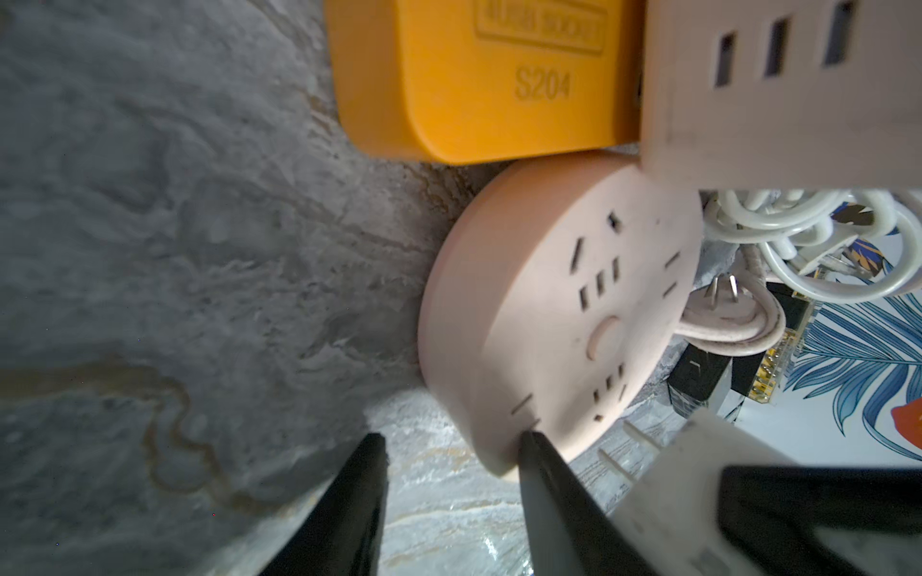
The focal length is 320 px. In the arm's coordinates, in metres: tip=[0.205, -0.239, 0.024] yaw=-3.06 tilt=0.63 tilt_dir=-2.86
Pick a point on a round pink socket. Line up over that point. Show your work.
Round pink socket: pixel (549, 309)
Going straight down, the gripper lands at: (425, 418)
Error right in the image ≈ 0.015 m
Error up in the image ≈ 0.047 m
Image right, in the arm's axes = (cos(yaw), sin(yaw)) = (cos(-3.06), sin(-3.06)) = (-0.997, -0.082)
Image up, in the arm's axes = (-sin(yaw), cos(yaw)) = (0.082, -0.997)
Move = error right × image right + error up × image up = 0.015 × (-0.997, -0.082) + 0.047 × (0.082, -0.997) = (-0.011, -0.048) m
Target = tip + move = (0.205, -0.239) + (-0.011, -0.048) = (0.194, -0.287) m
Distance to move = √((-0.011)² + (-0.048)²) = 0.049 m
Already lined up (within 0.02 m)? 0.049 ≥ 0.02, so no
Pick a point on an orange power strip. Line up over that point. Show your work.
Orange power strip: pixel (474, 84)
Going straight down, the gripper lands at: (425, 418)
Error right in the image ≈ -0.005 m, ignoring height (the point only appears right of the landing spot because of the viewpoint)
Error up in the image ≈ 0.089 m
Image right, in the arm's axes = (cos(yaw), sin(yaw)) = (cos(-3.06), sin(-3.06)) = (-0.997, -0.082)
Image up, in the arm's axes = (-sin(yaw), cos(yaw)) = (0.082, -0.997)
Move = error right × image right + error up × image up = -0.005 × (-0.997, -0.082) + 0.089 × (0.082, -0.997) = (0.012, -0.088) m
Target = tip + move = (0.205, -0.239) + (0.012, -0.088) = (0.217, -0.327) m
Distance to move = √(0.012² + (-0.088)²) = 0.089 m
Already lined up (within 0.02 m)? 0.089 ≥ 0.02, so no
